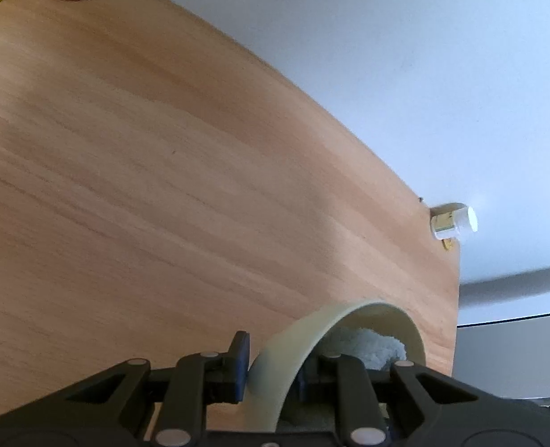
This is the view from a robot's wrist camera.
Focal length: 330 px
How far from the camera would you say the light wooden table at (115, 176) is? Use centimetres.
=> 21.7 cm or so.
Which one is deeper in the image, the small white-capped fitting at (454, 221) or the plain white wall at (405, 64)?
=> That would be the small white-capped fitting.
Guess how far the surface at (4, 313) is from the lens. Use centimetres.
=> 14.9 cm.
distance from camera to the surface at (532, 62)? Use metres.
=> Around 0.236 m.
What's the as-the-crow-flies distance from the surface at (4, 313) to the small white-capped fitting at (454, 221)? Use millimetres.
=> I'd say 537 mm.
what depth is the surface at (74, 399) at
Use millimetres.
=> Estimated at 65 mm.
